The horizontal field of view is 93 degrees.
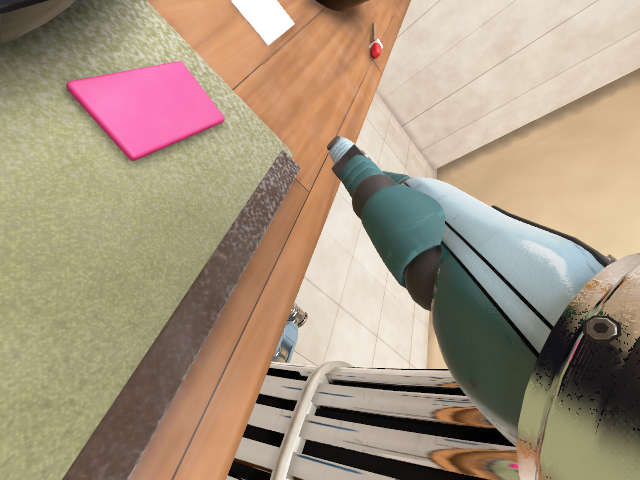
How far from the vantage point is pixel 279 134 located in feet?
1.14

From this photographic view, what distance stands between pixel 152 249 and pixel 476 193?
2624 mm

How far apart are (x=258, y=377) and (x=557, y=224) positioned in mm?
2110

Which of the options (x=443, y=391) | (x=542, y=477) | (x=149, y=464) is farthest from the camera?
(x=443, y=391)

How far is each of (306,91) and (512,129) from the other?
270.3cm

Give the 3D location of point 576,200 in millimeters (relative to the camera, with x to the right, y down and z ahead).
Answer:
(1510, -232, 1784)

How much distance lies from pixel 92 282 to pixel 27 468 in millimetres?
89

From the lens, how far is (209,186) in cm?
25.3

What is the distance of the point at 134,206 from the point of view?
207 millimetres

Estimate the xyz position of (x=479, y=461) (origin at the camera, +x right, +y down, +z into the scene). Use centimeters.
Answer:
(14.6, 20.3, 27.7)

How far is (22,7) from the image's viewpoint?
0.490 feet

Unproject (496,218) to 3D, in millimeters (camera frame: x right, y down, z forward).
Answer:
(44, -5, 76)

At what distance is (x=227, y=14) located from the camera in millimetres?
349

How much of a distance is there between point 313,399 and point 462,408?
206 millimetres

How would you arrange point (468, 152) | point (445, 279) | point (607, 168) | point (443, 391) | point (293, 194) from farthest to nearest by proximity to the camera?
1. point (468, 152)
2. point (607, 168)
3. point (443, 391)
4. point (293, 194)
5. point (445, 279)

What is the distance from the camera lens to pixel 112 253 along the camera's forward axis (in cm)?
18.9

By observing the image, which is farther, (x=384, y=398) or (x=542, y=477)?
(x=384, y=398)

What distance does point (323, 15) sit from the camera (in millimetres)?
531

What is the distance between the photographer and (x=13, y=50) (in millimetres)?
186

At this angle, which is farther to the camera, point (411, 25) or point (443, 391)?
point (411, 25)

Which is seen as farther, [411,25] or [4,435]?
[411,25]

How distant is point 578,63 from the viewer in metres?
2.06

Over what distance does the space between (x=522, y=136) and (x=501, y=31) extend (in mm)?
822
